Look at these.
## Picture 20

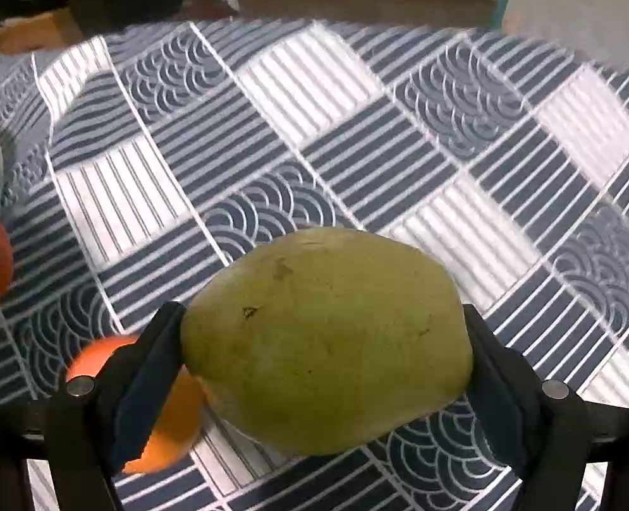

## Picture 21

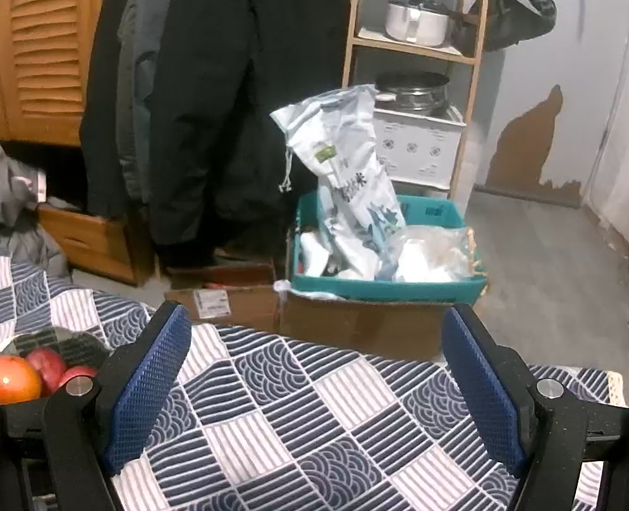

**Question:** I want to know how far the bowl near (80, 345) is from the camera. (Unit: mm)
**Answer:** Approximately 440 millimeters

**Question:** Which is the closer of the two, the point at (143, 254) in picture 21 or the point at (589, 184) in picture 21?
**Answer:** The point at (143, 254) in picture 21

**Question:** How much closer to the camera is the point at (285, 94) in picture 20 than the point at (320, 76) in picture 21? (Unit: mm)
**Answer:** 487 millimeters

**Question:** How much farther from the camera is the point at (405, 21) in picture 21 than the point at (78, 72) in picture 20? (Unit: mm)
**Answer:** 472 millimeters

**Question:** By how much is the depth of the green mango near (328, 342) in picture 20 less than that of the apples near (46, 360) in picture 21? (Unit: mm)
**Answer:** 293 millimeters

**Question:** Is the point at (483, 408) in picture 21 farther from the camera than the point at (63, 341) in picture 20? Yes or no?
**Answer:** No

